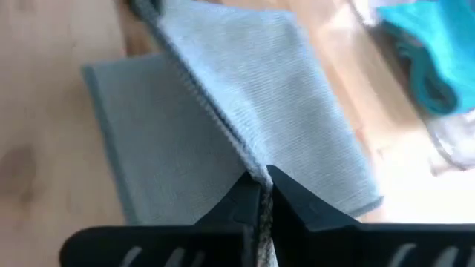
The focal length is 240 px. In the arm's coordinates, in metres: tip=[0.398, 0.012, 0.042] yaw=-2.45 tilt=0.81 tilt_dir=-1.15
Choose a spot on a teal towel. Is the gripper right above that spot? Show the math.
Teal towel: pixel (436, 21)
Where the gripper would land: (235, 193)
Error right in the picture ≈ 0.219 m
Error up in the picture ≈ 0.194 m
Picture right, in the arm's axes = (cos(yaw), sin(yaw)) = (cos(-2.45), sin(-2.45)) = (-0.770, -0.638)
Picture up, in the arm's axes = (-sin(yaw), cos(yaw)) = (0.638, -0.770)
Move = error right · picture right + error up · picture up = 0.219 · (-0.770, -0.638) + 0.194 · (0.638, -0.770) = (-0.045, -0.289) m
Goal = tip + move = (0.398, 0.012) + (-0.045, -0.289) = (0.353, -0.277) m
Length of the move = √((-0.045)² + (-0.289)²) = 0.292 m
Lined up (within 0.02 m)? 0.292 ≥ 0.02, so no
